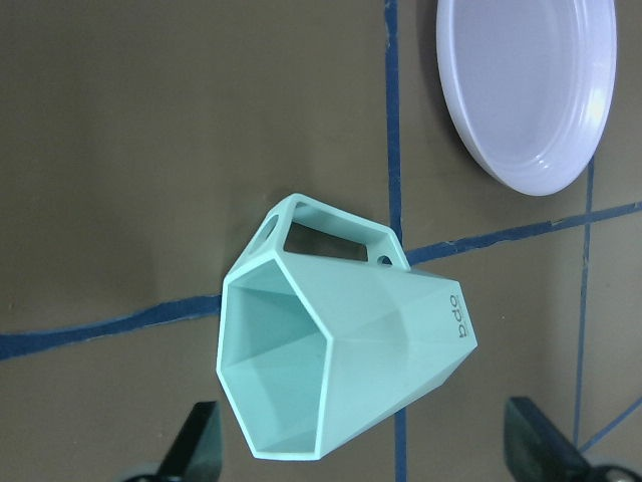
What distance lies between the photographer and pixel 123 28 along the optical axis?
180 mm

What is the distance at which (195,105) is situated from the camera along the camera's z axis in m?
0.200

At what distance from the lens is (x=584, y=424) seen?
46.5cm

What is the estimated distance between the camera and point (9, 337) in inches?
6.61

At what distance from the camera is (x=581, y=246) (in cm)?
41.9

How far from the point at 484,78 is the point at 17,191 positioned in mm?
270

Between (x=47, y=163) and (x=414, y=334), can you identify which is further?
(x=414, y=334)

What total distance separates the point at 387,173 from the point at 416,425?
0.553ft

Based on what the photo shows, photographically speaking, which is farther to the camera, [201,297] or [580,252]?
[580,252]

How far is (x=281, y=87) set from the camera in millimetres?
223

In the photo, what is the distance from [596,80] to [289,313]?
312 mm

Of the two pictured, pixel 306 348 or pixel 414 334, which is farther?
pixel 306 348

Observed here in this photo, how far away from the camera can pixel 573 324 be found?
0.426 meters

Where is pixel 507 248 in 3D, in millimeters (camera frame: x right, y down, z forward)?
(138, 4, 350)

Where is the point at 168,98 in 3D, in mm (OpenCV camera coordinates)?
(-64, -60, 193)

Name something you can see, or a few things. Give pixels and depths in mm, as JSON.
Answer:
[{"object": "cup", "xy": [341, 351], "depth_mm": 165}]

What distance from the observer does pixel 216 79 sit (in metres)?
0.204

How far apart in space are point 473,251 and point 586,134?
139mm
